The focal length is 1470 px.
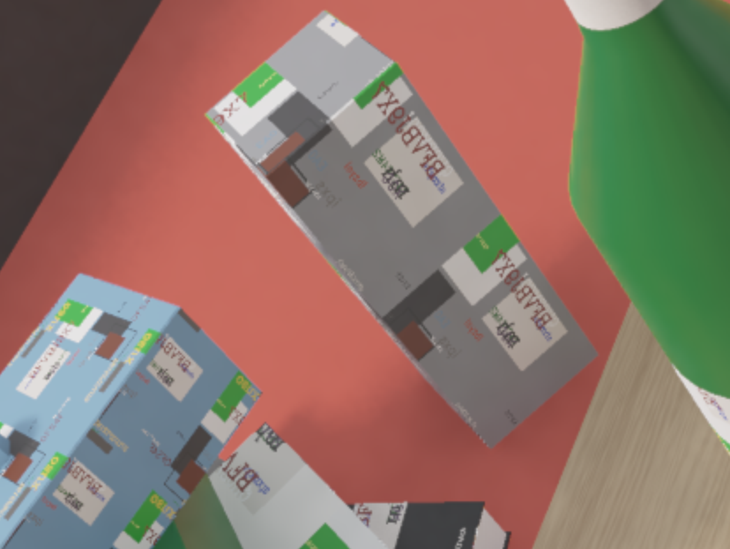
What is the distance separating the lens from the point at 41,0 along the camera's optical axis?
1120 mm

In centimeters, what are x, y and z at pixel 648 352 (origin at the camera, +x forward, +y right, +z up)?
(72.1, 13.7, -3.8)

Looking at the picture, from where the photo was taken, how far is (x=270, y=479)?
706 mm

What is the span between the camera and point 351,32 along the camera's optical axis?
2.091ft

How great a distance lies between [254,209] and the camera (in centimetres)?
96.7

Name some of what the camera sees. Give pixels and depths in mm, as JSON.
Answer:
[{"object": "box", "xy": [404, 223], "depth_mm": 646}, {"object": "bottle", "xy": [727, 221], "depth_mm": 420}]

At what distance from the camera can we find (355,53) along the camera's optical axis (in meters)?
0.625

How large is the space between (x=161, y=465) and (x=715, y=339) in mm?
242

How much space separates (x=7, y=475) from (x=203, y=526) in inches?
4.10

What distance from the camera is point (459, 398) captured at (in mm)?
708

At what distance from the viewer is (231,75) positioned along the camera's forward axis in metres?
1.090

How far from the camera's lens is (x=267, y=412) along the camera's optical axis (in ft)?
2.744

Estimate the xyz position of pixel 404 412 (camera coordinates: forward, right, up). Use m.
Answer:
(0.781, 0.021, -0.073)

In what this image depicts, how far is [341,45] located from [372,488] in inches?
9.56
